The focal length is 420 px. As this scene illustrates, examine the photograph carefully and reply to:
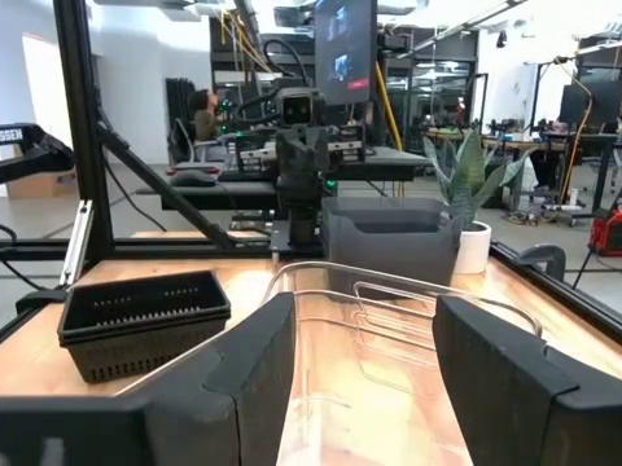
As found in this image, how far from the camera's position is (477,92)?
5296 mm

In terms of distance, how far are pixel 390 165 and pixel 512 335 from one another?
3.749ft

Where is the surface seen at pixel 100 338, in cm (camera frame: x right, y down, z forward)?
(-19.8, 10.0, 40.3)

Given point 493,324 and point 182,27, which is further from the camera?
point 182,27

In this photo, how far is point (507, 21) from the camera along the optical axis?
16.598ft

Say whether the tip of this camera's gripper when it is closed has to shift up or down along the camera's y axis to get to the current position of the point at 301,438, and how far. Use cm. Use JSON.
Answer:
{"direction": "down", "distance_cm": 15.1}

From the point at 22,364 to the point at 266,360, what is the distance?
0.489 meters

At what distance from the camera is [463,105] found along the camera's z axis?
5273mm

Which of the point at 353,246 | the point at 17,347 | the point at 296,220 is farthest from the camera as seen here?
the point at 296,220

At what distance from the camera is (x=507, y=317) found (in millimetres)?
559

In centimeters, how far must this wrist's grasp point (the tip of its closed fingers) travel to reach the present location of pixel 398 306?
48.1

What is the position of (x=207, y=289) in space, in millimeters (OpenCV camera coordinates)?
(-127, 70, 525)

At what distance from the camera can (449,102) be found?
5321 millimetres

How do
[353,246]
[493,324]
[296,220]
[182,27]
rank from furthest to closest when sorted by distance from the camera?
[182,27]
[296,220]
[353,246]
[493,324]

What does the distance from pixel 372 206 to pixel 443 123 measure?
5100 mm

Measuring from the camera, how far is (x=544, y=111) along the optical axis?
5154 millimetres

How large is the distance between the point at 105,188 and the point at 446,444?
2.260ft

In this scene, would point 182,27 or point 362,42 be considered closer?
point 362,42

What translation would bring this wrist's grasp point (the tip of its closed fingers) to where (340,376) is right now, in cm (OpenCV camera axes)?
(1.5, 12.8, 32.1)

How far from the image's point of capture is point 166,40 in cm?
469.5

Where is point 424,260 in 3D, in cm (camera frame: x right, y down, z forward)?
(16.7, 4.1, 60.9)

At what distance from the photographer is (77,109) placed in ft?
2.373

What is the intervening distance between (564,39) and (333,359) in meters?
6.039

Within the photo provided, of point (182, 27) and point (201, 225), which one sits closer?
point (201, 225)

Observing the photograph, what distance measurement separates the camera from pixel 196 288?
528 millimetres

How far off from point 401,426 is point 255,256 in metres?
0.471

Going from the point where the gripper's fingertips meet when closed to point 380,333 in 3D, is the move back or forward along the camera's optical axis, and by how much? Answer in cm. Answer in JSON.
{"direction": "forward", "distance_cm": 39.9}
